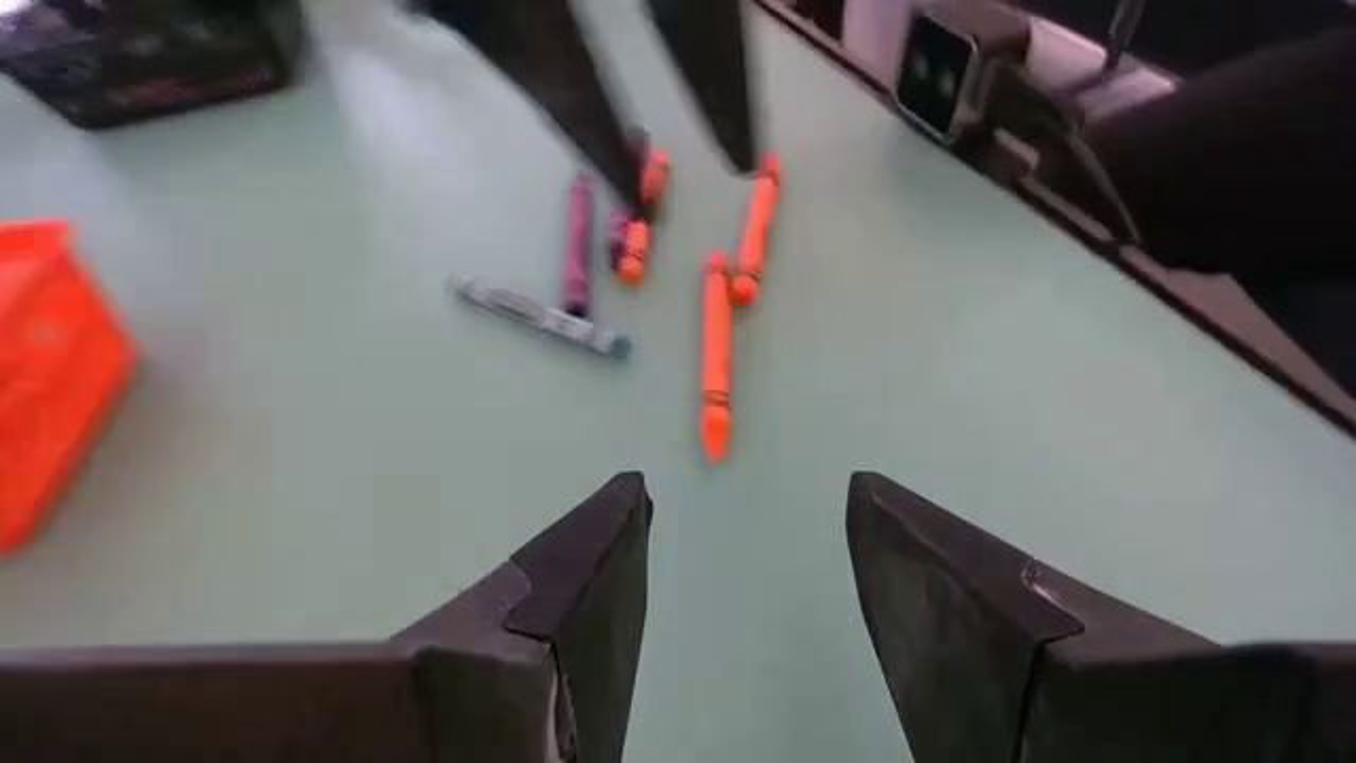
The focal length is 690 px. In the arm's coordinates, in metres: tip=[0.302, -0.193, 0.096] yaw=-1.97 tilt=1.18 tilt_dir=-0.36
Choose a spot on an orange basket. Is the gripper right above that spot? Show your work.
Orange basket: pixel (68, 352)
Where the gripper would land: (759, 717)
Gap right in the picture: about -0.242 m
Gap up in the picture: about 0.124 m
Picture right, in the arm's axes = (cos(yaw), sin(yaw)) = (cos(-1.97), sin(-1.97)) = (-0.389, -0.921)
Picture up, in the arm's axes = (-sin(yaw), cos(yaw)) = (0.921, -0.389)
Move = gap right * picture right + gap up * picture up = -0.242 * (-0.389, -0.921) + 0.124 * (0.921, -0.389) = (0.208, 0.175) m
Target = tip + move = (0.302, -0.193) + (0.208, 0.175) = (0.510, -0.018) m
Distance to move = sqrt(0.208^2 + 0.175^2) = 0.272 m
Lined up (within 0.02 m)? 0.272 >= 0.02, so no
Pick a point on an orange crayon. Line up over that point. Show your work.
Orange crayon: pixel (717, 340)
Where the gripper would land: (759, 717)
Gap right in the picture: about -0.005 m
Gap up in the picture: about 0.117 m
Picture right, in the arm's axes = (cos(yaw), sin(yaw)) = (cos(-1.97), sin(-1.97)) = (-0.389, -0.921)
Picture up, in the arm's axes = (-sin(yaw), cos(yaw)) = (0.921, -0.389)
Move = gap right * picture right + gap up * picture up = -0.005 * (-0.389, -0.921) + 0.117 * (0.921, -0.389) = (0.110, -0.041) m
Target = tip + move = (0.302, -0.193) + (0.110, -0.041) = (0.412, -0.234) m
Distance to move = sqrt(0.110^2 + (-0.041)^2) = 0.117 m
Lined up before moving (within 0.02 m)? 0.117 >= 0.02, so no
